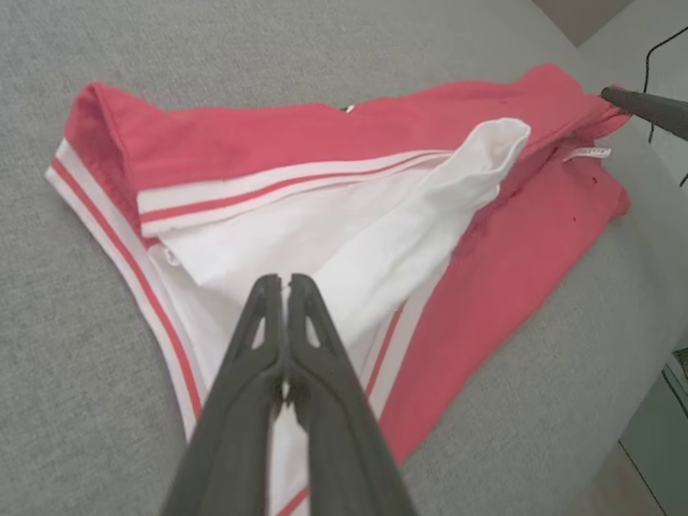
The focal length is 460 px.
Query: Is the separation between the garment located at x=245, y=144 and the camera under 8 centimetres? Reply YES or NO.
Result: NO
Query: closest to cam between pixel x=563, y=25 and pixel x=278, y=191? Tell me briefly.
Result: Pixel x=278, y=191, I think.
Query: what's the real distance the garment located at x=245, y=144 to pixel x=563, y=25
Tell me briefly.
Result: Just about 79.5 centimetres.
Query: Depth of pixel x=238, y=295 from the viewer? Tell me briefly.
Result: 15.7 centimetres.
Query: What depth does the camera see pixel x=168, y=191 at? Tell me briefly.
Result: About 16.3 centimetres from the camera.
